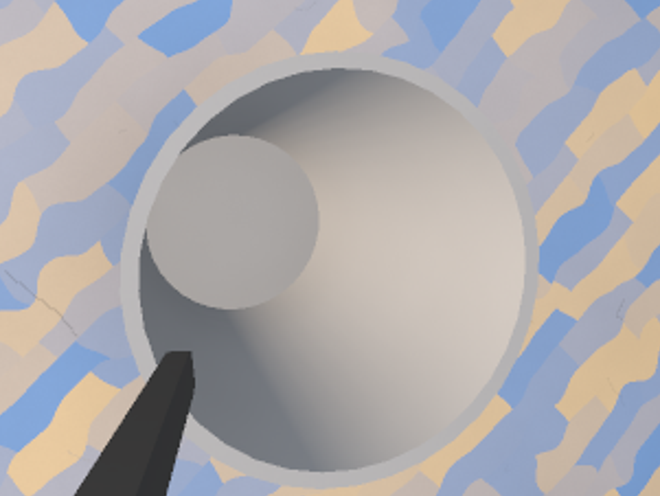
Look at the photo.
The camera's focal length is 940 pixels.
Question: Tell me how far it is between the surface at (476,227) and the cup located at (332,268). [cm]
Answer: 7.1 cm

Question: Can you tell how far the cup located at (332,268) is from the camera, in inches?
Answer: 10.1 in

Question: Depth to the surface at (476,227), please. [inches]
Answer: 7.6 in

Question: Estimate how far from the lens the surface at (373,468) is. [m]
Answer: 0.174 m

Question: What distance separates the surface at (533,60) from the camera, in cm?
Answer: 29.0 cm

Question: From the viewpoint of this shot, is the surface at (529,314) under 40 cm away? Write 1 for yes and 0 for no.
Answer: 1

